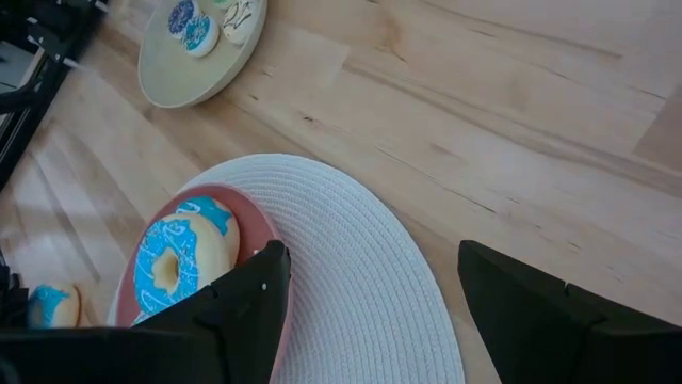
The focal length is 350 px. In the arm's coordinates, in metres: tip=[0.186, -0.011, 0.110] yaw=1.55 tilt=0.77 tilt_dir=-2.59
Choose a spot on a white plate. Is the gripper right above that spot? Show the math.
White plate: at (193, 72)
Going straight down, the gripper lands at: (452, 272)
Offset right in the image ≈ -0.272 m
Offset up in the image ≈ 0.228 m
Image right, in the arm's axes = (cos(yaw), sin(yaw)) = (cos(1.55), sin(1.55)) = (0.021, 1.000)
Image up, in the arm's axes = (-sin(yaw), cos(yaw)) = (-1.000, 0.021)
Move = offset right × image right + offset up × image up = -0.272 × (0.021, 1.000) + 0.228 × (-1.000, 0.021) = (-0.234, -0.267) m
Goal = tip + move = (0.186, -0.011) + (-0.234, -0.267) = (-0.048, -0.278) m
Length of the move = √((-0.234)² + (-0.267)²) = 0.355 m
Lined up (within 0.02 m)? 0.355 ≥ 0.02, so no
